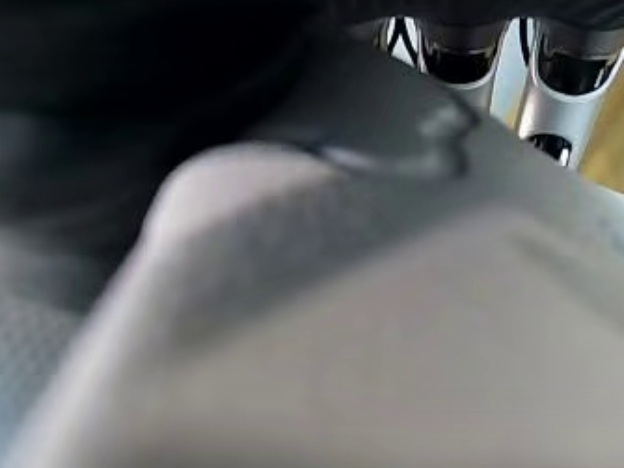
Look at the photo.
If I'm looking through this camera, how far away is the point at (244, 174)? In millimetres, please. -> Somewhere near 63 millimetres.
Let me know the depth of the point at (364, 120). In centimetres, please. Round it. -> Its depth is about 7 centimetres.
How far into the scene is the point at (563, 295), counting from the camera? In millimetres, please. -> 57 millimetres, roughly.
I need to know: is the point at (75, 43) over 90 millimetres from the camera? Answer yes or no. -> No.
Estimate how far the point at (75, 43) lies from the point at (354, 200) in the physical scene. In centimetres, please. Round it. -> roughly 3 centimetres
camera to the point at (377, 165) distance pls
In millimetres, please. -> 66 millimetres.
